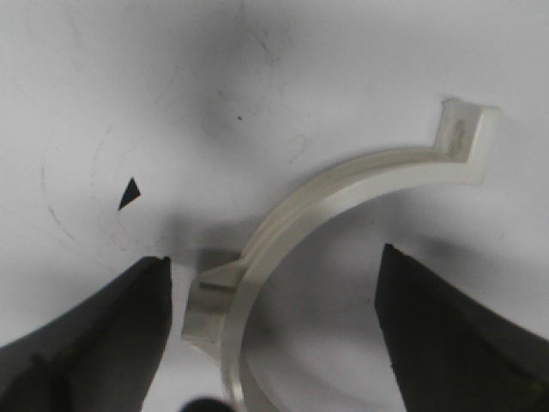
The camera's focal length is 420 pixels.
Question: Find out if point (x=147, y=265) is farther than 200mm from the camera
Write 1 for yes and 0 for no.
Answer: 0

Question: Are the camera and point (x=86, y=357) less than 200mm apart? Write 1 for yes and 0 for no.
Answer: 1

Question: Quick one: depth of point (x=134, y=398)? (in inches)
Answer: 4in.

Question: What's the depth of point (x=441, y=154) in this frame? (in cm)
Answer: 13cm.

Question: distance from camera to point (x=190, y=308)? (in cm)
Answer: 13cm.

